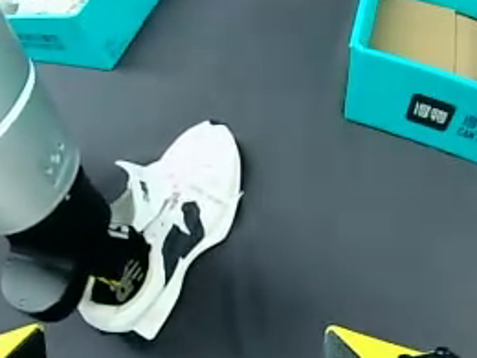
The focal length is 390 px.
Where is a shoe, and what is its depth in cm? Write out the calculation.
Position in the image: (180, 201)
Opposite edges: (138, 333), (193, 127)
Size in the image = √((193 - 138)² + (333 - 127)²) = 213 px
True size ≈ 26.4 cm
Depth = focal length · true size / size in the image = 390 · 26.4 / 213 = 48.3 cm
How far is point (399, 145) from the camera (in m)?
0.452
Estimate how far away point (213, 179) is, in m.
0.465
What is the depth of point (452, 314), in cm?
35.5
